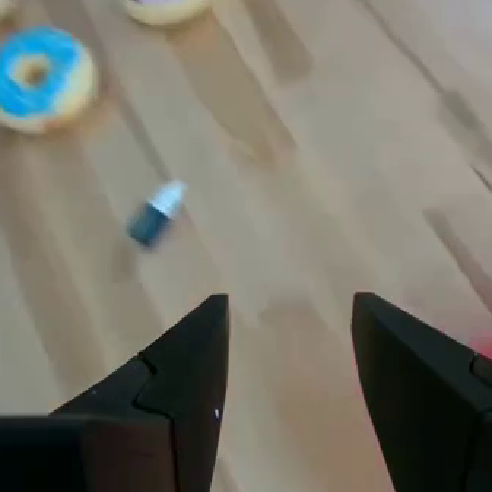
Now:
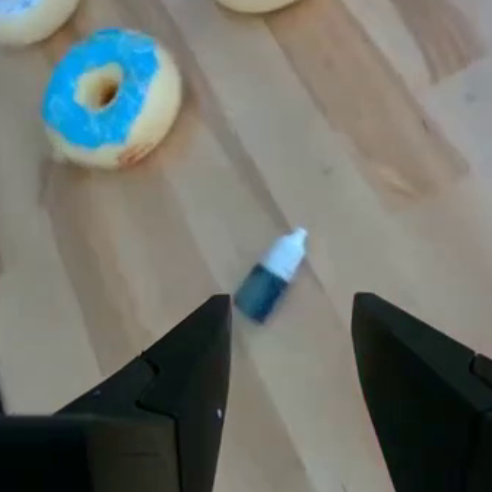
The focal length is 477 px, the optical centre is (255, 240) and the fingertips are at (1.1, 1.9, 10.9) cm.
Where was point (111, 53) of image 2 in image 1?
[42, 45]
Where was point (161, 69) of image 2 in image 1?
[81, 61]
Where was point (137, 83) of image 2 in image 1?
[62, 70]
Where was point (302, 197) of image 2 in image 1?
[182, 158]
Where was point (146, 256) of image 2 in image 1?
[63, 201]
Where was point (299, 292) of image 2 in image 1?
[178, 226]
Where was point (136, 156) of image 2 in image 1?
[57, 126]
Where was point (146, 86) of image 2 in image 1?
[69, 73]
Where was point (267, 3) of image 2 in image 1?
[166, 19]
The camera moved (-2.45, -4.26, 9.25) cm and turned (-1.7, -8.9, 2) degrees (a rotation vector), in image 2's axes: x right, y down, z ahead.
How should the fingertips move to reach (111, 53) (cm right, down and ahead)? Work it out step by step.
In image 1: (42, 45)
Lens distortion: small
Corrected for the turn = (42, 45) rotated by (1.7, 8.9, -2) degrees = (117, 46)
Parallax in y = 46 − 53 = -7 px, too small to triangulate
Depth by eye ≈ 26.5 cm
Right of the camera = (x − centre x) × depth ÷ focal length = (111 − 255) × 26.5 ÷ 477 = -8.0 cm
Down from the camera = (y − centre y) × depth ÷ focal length = (53 − 240) × 26.5 ÷ 477 = -10.4 cm
From the fingertips = (right, down, depth) − fingertips = (-8.0, -10.4, 26.5) − (1.1, 1.9, 10.9) = (-9.1, -12.3, 15.6) cm
Would the fingertips close on that exact spot? no
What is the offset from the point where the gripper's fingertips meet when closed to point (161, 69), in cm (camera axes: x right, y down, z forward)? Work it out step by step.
In image 1: (81, 61)
Lens distortion: small, but there's too little parallax to triangulate reliably
Depth by eye ≈ 25.9 cm
Right of the camera = (x − centre x) × depth ÷ focal length = (161 − 255) × 25.9 ÷ 477 = -5.1 cm
Down from the camera = (y − centre y) × depth ÷ focal length = (69 − 240) × 25.9 ÷ 477 = -9.3 cm
From the fingertips = (right, down, depth) − fingertips = (-5.1, -9.3, 25.9) − (1.1, 1.9, 10.9) = (-6.2, -11.2, 15.0) cm
Would the fingertips close on that exact spot? no
